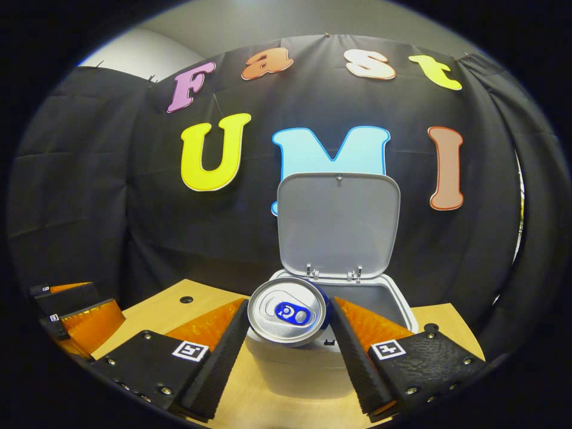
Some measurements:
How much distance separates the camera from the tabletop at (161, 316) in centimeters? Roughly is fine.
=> 45
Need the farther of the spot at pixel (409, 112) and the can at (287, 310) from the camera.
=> spot at pixel (409, 112)
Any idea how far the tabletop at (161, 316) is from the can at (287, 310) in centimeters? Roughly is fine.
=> 61
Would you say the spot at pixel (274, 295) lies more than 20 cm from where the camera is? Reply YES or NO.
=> NO
